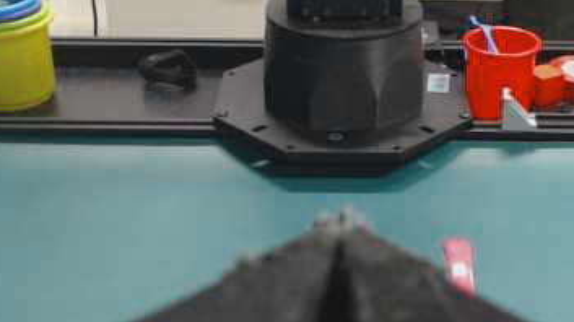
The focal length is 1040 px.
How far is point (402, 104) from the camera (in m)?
0.770
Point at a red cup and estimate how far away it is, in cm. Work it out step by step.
Pixel: (503, 72)
Edge pixels: (465, 73), (534, 73)
Apparent size = 534 - 465 = 69 px
True size: about 5.5 cm
Depth = focal length * true size / apparent size = 1040 * 5.5 / 69 = 82.9 cm
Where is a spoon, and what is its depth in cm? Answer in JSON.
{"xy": [460, 264], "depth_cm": 64.9}
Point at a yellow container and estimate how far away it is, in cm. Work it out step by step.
Pixel: (0, 47)
Edge pixels: (1, 25), (13, 112)
Apparent size = sqrt((13 - 1)^2 + (112 - 25)^2) = 88 px
True size: about 7.2 cm
Depth = focal length * true size / apparent size = 1040 * 7.2 / 88 = 85.1 cm
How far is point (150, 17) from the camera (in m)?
1.497
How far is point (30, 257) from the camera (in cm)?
66.4
